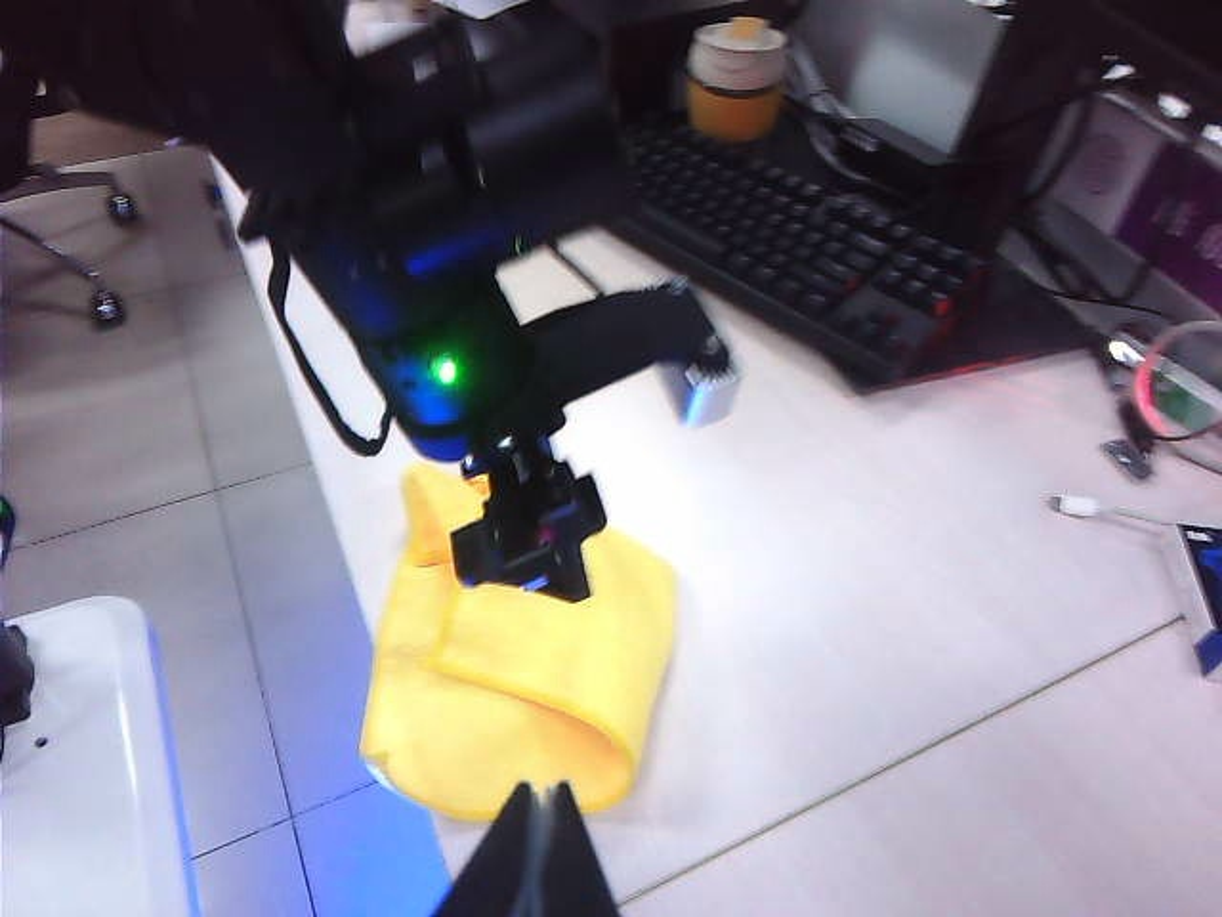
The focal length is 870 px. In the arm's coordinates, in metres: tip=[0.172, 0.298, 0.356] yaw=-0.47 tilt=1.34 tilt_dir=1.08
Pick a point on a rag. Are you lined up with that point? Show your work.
Rag: at (554, 669)
Spot straight below the gripper: below the picture
Gap right in the picture ≈ -0.009 m
Gap up in the picture ≈ 0.188 m
Picture right, in the arm's axes = (cos(yaw), sin(yaw)) = (cos(-0.47), sin(-0.47)) = (0.892, -0.453)
Picture up, in the arm's axes = (-sin(yaw), cos(yaw)) = (0.453, 0.892)
Move = gap right × picture right + gap up × picture up = -0.009 × (0.892, -0.453) + 0.188 × (0.453, 0.892) = (0.077, 0.172) m
New position = tip + move = (0.172, 0.298) + (0.077, 0.172) = (0.249, 0.470) m
Length of the move = √(0.077² + 0.172²) = 0.188 m
Lined up (within 0.02 m)? 0.188 ≥ 0.02, so no
